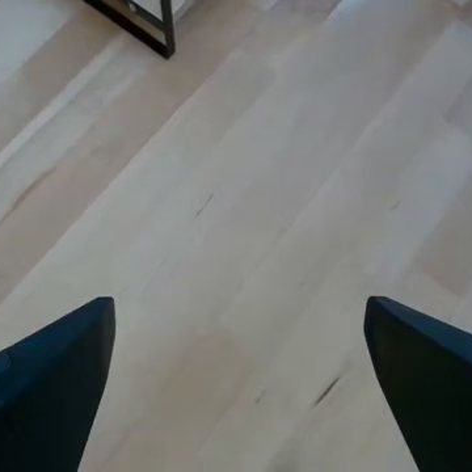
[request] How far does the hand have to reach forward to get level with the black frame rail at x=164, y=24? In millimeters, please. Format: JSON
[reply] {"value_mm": 290}
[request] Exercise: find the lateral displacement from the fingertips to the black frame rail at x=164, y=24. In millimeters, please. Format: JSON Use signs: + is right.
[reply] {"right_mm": -38}
